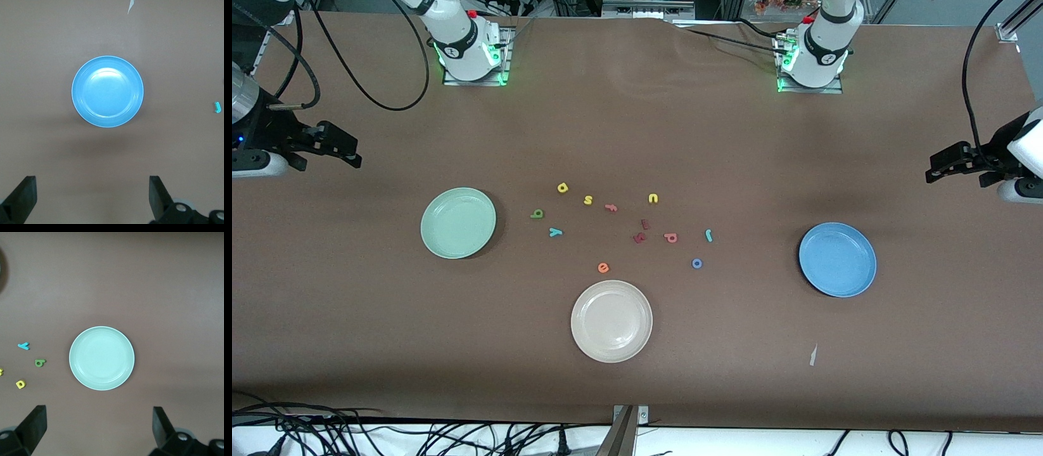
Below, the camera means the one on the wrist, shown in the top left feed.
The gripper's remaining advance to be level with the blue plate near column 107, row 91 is 385mm.
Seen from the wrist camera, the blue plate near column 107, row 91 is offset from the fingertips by 14mm to the right.
